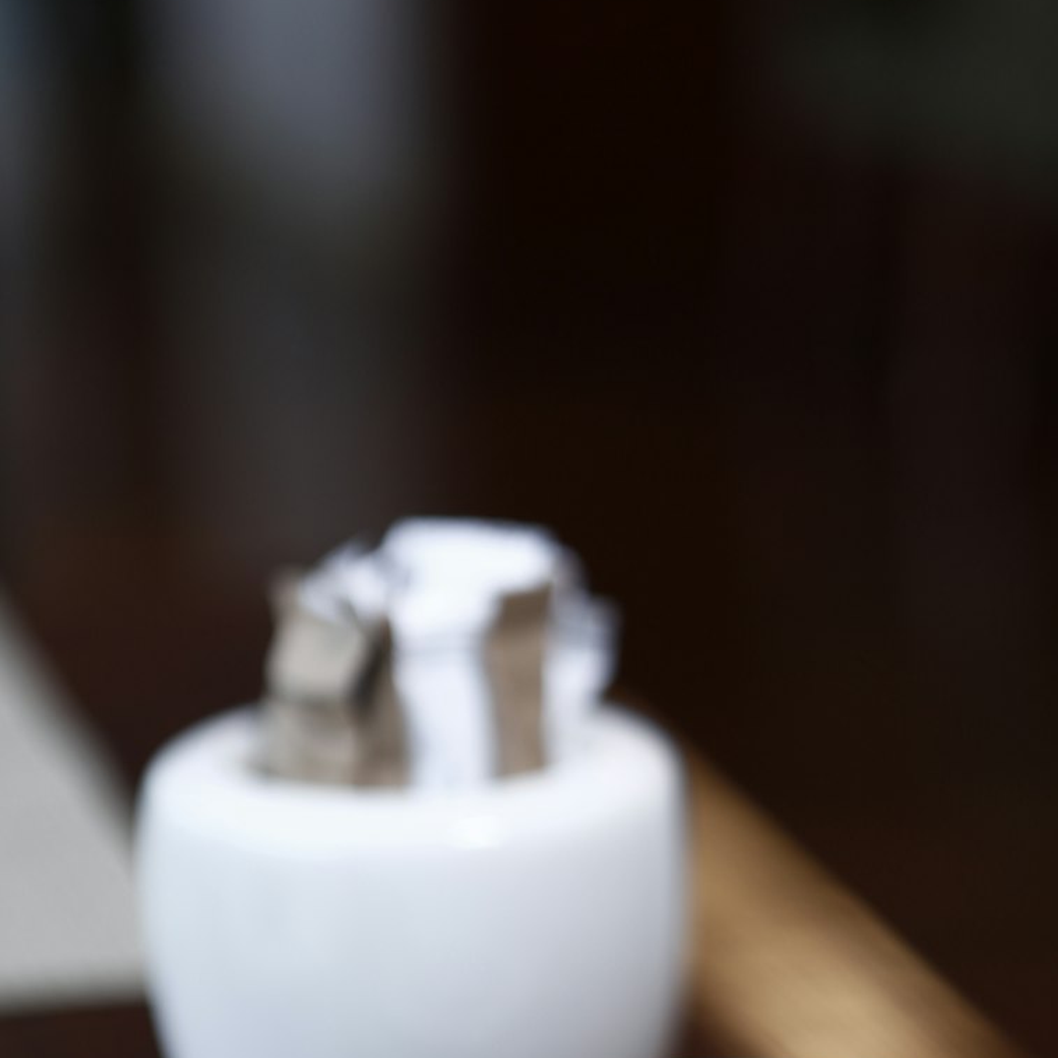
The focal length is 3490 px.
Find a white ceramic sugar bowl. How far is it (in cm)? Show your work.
Pixel: (397, 958)
Opposite edges: (162, 1050), (682, 840)
Size in the image = sqrt((682 - 162)^2 + (1050 - 840)^2) = 561 px
Physical size: about 9.8 cm
Distance from the camera = focal length * physical size / size in the image = 3490 * 9.8 / 561 = 61.0 cm
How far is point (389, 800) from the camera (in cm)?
60.5
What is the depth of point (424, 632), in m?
0.605
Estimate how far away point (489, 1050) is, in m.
0.612
